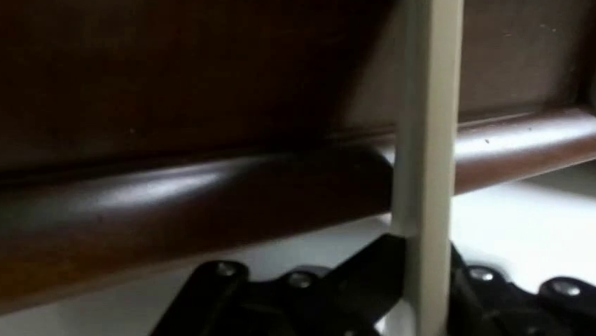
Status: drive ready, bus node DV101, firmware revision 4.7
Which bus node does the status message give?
The bus node is DV101.
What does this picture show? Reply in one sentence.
A black gripper is around a pale, upright strip-like object in front of a dark brown, shiny panel with a rounded edge.
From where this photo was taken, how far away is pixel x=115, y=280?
17.3 cm
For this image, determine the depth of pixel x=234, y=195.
20.1 cm
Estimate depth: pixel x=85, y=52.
16.9 cm
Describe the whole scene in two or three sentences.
A dark brown, wood-like panel with a rounded, shiny edge fills much of the view, above a bright white area. A pale cream, narrow object stands upright in front of it, with black gripper parts on both sides at the bottom. The photo is somewhat blurry and the lighting is uneven.
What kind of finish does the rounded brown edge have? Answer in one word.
Glossy
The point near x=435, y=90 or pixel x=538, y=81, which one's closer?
The point near x=435, y=90
